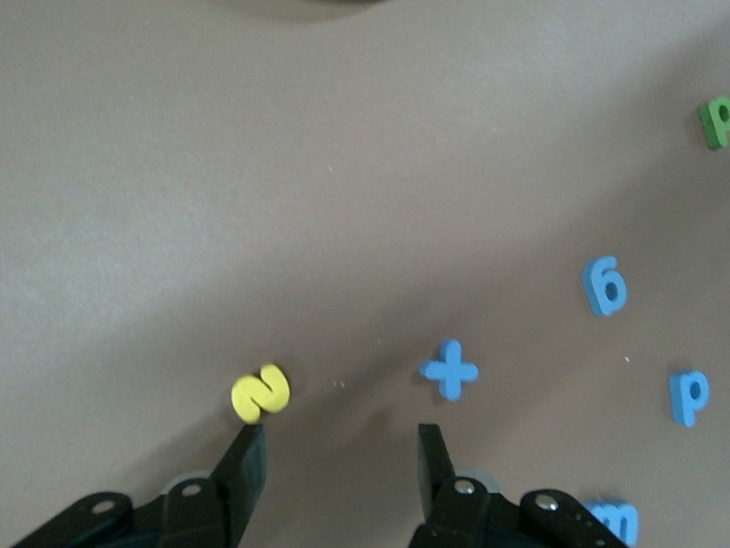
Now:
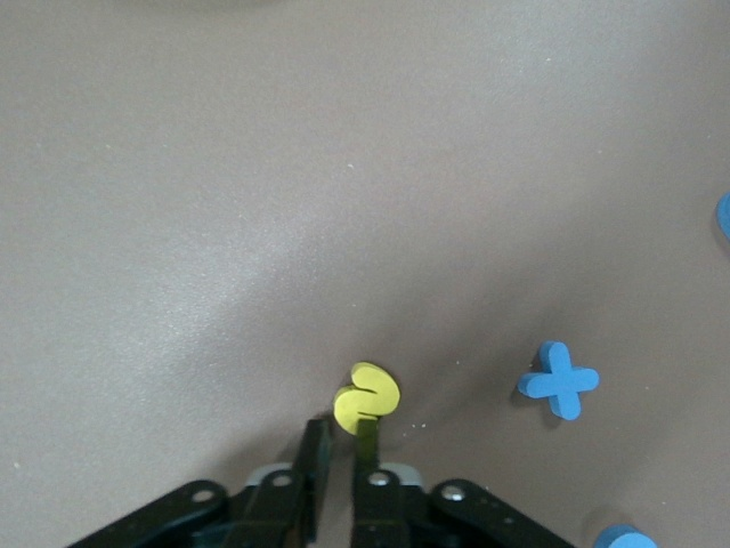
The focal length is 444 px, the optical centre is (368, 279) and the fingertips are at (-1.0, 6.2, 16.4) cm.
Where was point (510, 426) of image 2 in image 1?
[407, 397]
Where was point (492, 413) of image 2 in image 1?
[396, 386]
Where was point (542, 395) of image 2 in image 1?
[435, 378]
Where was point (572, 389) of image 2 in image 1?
[457, 378]
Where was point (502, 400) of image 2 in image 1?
[405, 376]
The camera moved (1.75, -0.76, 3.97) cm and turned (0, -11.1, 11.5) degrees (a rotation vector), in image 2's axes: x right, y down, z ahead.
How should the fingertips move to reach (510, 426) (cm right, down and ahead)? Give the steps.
In image 1: (407, 397)
Lens distortion: small
Without the rotation = (407, 397) rotated by (0, 11.1, -11.5) degrees = (520, 383)
Disparity in y = 383 - 426 = -43 px
Pixels from centre = 383 - 279 = 104 px
Depth = (focal length · move down - pixels from centre · move ahead) / disparity = (444 · (-0.76) - 104 · 3.97) / (-43) = (-337.44 - 412.88) / (-43) = -750.32 / (-43) = 17.4 cm
Right of the camera = (x - centre x) · depth / focal length = (510 - 368) · 17.4 / 444 = 5.6 cm
Down from the camera = (y - centre y) · depth / focal length = (426 - 279) · 17.4 / 444 = 5.8 cm
From the fingertips = (right, down, depth) - fingertips = (5.6, 5.8, 17.4) - (-1.0, 6.2, 16.4) = (6.6, -0.4, 1.0) cm
If I closed now, would that point be between the fingertips? no
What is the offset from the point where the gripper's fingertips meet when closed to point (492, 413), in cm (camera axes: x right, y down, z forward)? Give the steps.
In image 1: (396, 386)
Lens distortion: small
Without the rotation = (396, 386) rotated by (0, 11.1, -11.5) degrees = (506, 373)
Disparity in y = 373 - 413 = -40 px
Pixels from centre = 373 - 279 = 94 px
Depth = (focal length · move down - pixels from centre · move ahead) / disparity = (444 · (-0.76) - 94 · 3.97) / (-40) = (-337.44 - 373.18) / (-40) = -710.62 / (-40) = 17.8 cm
Right of the camera = (x - centre x) · depth / focal length = (492 - 368) · 17.8 / 444 = 5.0 cm
Down from the camera = (y - centre y) · depth / focal length = (413 - 279) · 17.8 / 444 = 5.4 cm
From the fingertips = (right, down, depth) - fingertips = (5.0, 5.4, 17.8) - (-1.0, 6.2, 16.4) = (6.0, -0.8, 1.4) cm
If I closed now, would that point be between the fingertips? no
